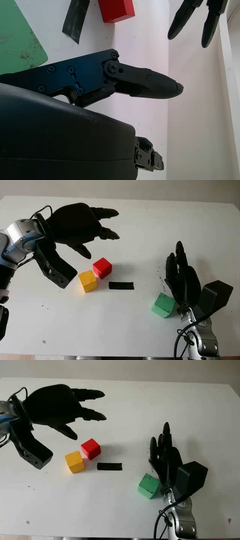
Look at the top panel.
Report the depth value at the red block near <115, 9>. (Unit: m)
Depth: 0.239 metres.

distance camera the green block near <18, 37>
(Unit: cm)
Around 9.5 centimetres.

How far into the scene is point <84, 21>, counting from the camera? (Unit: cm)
It's roughly 21.8 centimetres from the lens.

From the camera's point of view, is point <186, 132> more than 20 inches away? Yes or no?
Yes.

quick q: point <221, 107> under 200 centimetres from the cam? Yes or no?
Yes.

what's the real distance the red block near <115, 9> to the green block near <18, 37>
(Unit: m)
~0.183 metres

